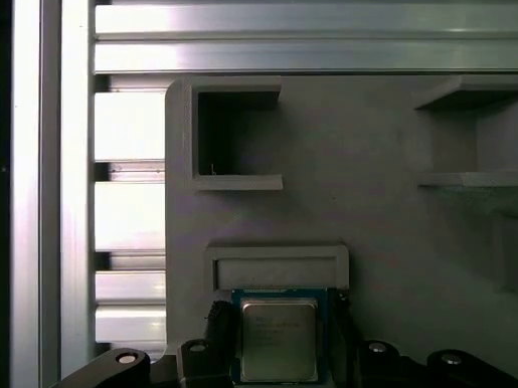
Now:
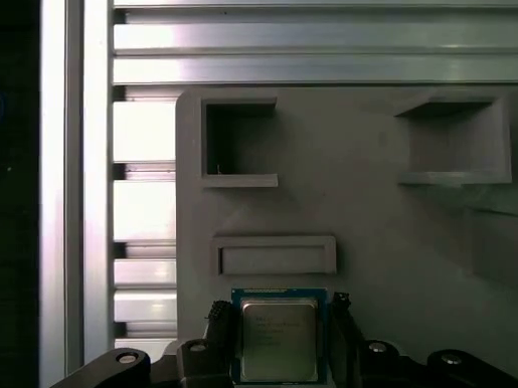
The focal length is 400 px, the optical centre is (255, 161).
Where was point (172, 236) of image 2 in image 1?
[161, 245]
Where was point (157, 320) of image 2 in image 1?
[143, 340]
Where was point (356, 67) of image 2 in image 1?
[370, 54]
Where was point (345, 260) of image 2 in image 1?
[358, 273]
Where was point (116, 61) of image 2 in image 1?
[98, 47]
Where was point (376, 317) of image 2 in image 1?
[393, 337]
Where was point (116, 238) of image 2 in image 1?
[98, 247]
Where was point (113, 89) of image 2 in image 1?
[94, 79]
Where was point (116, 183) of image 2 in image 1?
[97, 185]
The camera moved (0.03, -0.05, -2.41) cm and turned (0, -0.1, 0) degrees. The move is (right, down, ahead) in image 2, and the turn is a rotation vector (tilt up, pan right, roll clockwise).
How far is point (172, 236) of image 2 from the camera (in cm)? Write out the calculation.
In image 1: (161, 245)
Lens distortion: small
Corrected for the turn = (161, 245) rotated by (0, 0.1, 0) degrees = (162, 245)
Shift in x = 162 - 172 = -10 px
Pixels from centre = 162 - 255 = -93 px
Depth = (focal length × move right - pixels from centre × move ahead) / shift = (400 × 0.03 - (-93) × (-2.41)) / (-10) = (12 - 224.13) / (-10) = -212.13 / (-10) = 21.2 cm
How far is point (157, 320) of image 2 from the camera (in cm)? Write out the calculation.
In image 1: (143, 340)
Lens distortion: small
Corrected for the turn = (143, 340) rotated by (0, 0.1, 0) degrees = (144, 340)
Shift in y = 340 - 320 = 20 px
Pixels from centre = 340 - 161 = 179 px
Depth = (focal length × move down - pixels from centre × move ahead) / shift = (400 × (-0.05) - 179 × (-2.41)) / 20 = (-20 - (-431.39)) / 20 = 411.39 / 20 = 20.6 cm
